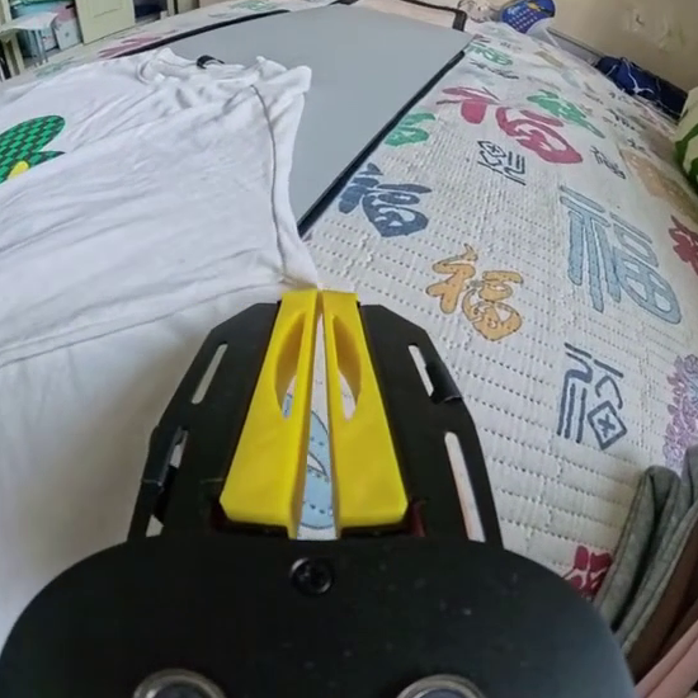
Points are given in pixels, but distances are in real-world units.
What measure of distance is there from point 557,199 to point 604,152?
37.4cm

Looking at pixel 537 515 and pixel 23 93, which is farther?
pixel 23 93

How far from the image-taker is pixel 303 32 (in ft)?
2.287

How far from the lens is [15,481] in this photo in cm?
16.0

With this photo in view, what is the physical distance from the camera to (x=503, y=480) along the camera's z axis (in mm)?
230

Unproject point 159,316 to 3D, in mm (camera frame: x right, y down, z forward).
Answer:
(-136, -21, 233)

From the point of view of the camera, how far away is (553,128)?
56.7cm

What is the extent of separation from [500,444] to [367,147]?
0.364 metres

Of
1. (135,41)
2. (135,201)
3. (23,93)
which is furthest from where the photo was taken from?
(135,41)

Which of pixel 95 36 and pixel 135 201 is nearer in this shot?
pixel 135 201

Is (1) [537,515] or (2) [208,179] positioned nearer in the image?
(1) [537,515]

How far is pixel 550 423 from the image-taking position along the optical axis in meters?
0.257

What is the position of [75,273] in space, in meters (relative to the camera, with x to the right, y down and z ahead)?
(-0.226, -0.057, 0.236)

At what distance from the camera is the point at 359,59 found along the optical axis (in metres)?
0.598

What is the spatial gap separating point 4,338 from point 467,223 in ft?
1.461

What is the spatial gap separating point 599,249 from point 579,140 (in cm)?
39.1

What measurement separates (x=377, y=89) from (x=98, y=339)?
573 mm

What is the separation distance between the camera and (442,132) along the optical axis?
18.02 inches

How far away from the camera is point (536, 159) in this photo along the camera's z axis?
0.470 metres

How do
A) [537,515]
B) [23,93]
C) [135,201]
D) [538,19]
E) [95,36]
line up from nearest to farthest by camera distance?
[537,515] < [135,201] < [23,93] < [538,19] < [95,36]

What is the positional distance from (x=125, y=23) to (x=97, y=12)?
0.339 m

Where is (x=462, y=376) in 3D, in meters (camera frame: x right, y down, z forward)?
(0.086, 0.022, 0.267)

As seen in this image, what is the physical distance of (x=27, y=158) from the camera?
12.05 inches
